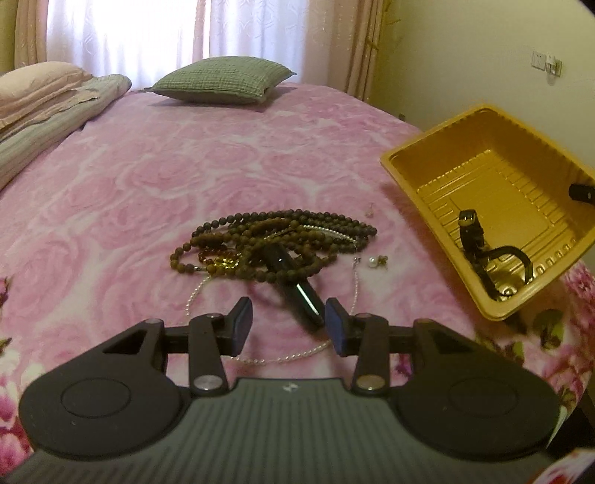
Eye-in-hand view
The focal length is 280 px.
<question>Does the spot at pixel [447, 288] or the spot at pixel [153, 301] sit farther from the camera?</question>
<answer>The spot at pixel [447, 288].</answer>
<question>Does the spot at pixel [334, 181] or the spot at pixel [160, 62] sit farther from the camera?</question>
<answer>The spot at pixel [160, 62].</answer>
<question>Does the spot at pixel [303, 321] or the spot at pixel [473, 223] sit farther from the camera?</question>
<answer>The spot at pixel [473, 223].</answer>
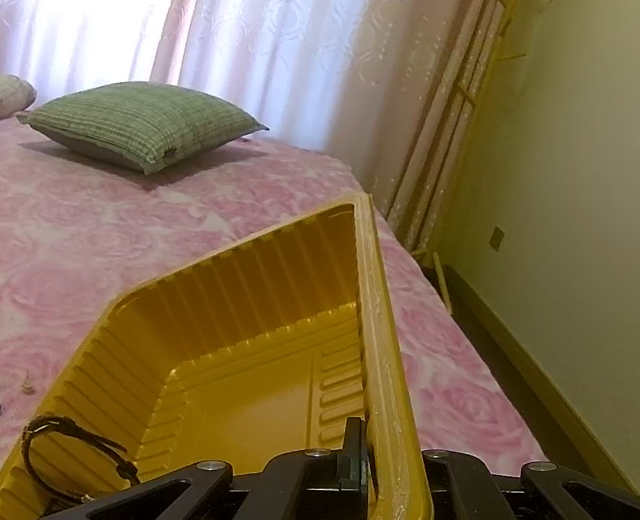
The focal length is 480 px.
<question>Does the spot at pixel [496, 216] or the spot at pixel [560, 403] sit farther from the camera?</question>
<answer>The spot at pixel [496, 216].</answer>
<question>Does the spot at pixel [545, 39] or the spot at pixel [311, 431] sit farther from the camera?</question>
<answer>The spot at pixel [545, 39].</answer>
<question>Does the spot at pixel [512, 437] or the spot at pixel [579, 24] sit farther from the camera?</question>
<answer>The spot at pixel [579, 24].</answer>
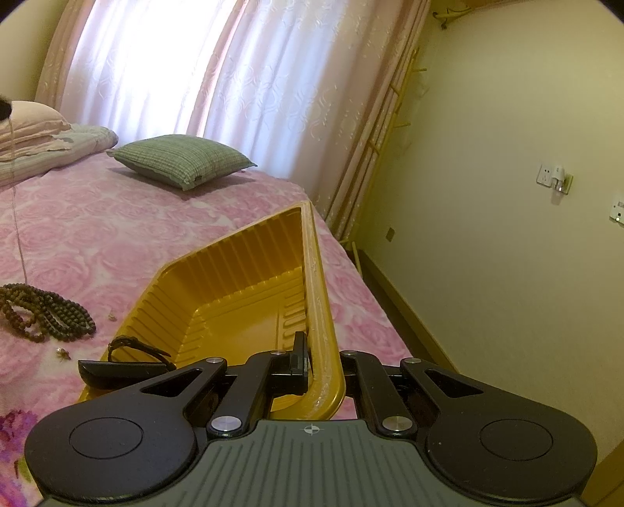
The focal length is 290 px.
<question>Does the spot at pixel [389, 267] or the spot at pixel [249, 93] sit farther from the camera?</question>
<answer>The spot at pixel [389, 267].</answer>
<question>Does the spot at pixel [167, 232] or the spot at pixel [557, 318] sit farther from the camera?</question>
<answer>The spot at pixel [557, 318].</answer>
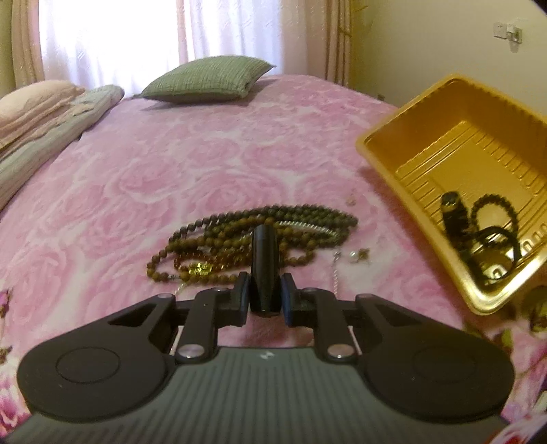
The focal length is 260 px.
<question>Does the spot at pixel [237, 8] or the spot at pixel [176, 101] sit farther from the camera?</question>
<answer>The spot at pixel [237, 8].</answer>
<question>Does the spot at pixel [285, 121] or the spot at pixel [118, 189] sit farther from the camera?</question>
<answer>The spot at pixel [285, 121].</answer>
